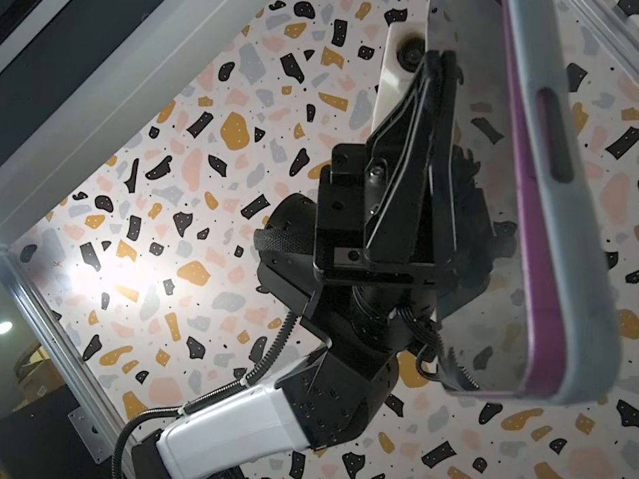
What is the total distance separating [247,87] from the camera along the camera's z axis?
863 mm

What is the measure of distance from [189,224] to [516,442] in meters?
0.656

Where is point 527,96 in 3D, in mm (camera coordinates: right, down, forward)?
(45, -29, 104)

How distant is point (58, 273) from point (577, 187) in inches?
37.33

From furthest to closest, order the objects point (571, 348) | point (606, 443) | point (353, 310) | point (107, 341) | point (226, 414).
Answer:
point (107, 341) > point (606, 443) > point (226, 414) > point (353, 310) > point (571, 348)

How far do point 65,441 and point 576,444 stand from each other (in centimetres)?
91.4

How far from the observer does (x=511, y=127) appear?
107 mm

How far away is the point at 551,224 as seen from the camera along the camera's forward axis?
0.095 meters

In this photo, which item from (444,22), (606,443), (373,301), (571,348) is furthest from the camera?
(606,443)

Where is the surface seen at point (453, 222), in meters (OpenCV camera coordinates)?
(0.043, -0.005, 0.152)

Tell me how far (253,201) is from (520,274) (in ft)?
2.491

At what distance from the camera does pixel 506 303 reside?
4.11 inches

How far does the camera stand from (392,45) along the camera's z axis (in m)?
0.265

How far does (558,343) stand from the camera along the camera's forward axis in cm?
9.0

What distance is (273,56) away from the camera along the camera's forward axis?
0.860 metres

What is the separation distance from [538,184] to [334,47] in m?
0.802

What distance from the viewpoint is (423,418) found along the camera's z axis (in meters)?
0.744

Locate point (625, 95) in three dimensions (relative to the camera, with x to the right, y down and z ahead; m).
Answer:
(0.473, -0.206, 0.742)

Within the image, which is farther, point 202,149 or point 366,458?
point 202,149

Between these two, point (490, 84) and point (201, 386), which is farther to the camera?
point (201, 386)

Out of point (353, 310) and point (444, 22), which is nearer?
point (444, 22)

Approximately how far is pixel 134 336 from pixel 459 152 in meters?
0.805

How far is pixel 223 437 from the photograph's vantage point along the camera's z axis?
14.87 inches
